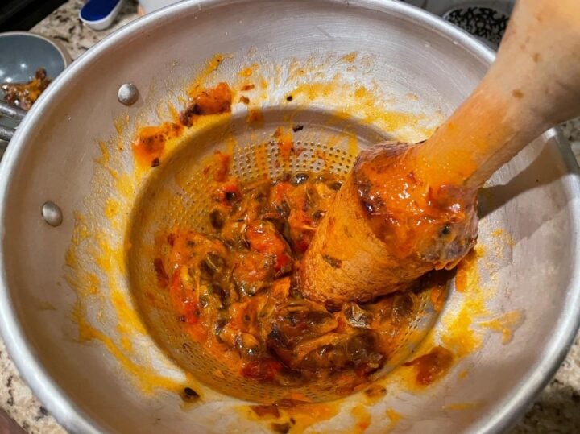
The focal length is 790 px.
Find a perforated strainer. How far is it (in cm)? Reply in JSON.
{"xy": [195, 208], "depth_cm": 37.3}
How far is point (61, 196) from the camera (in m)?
0.331
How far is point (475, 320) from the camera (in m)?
0.325
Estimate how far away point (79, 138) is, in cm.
33.9
